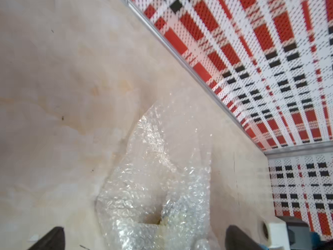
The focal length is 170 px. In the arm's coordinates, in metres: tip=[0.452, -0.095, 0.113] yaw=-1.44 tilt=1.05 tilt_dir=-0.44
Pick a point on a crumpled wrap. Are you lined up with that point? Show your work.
Crumpled wrap: at (151, 173)
Going straight down, the gripper lands at: (73, 222)
Gap right in the image ≈ 0.102 m
Gap up in the image ≈ 0.056 m
Image right, in the arm's axes = (cos(yaw), sin(yaw)) = (cos(-1.44), sin(-1.44)) = (0.130, -0.991)
Image up, in the arm's axes = (-sin(yaw), cos(yaw)) = (0.991, 0.130)
Move = gap right × image right + gap up × image up = 0.102 × (0.130, -0.991) + 0.056 × (0.991, 0.130) = (0.069, -0.094) m
Goal = tip + move = (0.452, -0.095) + (0.069, -0.094) = (0.521, -0.189) m
Distance to move = √(0.069² + (-0.094)²) = 0.117 m
Lined up (within 0.02 m)? 0.117 ≥ 0.02, so no
